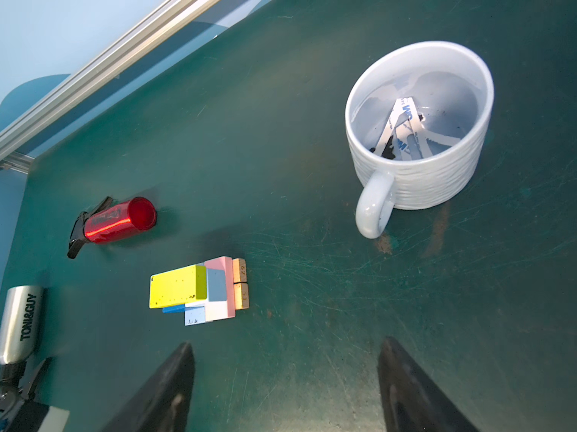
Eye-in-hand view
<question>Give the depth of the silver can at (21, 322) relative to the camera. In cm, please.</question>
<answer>~42.5 cm</answer>
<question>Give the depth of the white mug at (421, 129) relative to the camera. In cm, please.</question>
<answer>~23.9 cm</answer>
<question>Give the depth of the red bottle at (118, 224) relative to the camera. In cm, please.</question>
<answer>~35.9 cm</answer>
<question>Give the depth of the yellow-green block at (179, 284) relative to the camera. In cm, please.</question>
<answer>~24.0 cm</answer>
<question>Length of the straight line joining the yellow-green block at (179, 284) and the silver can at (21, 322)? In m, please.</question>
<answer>~0.399 m</answer>
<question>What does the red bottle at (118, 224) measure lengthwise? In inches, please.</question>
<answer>~4.6 in</answer>
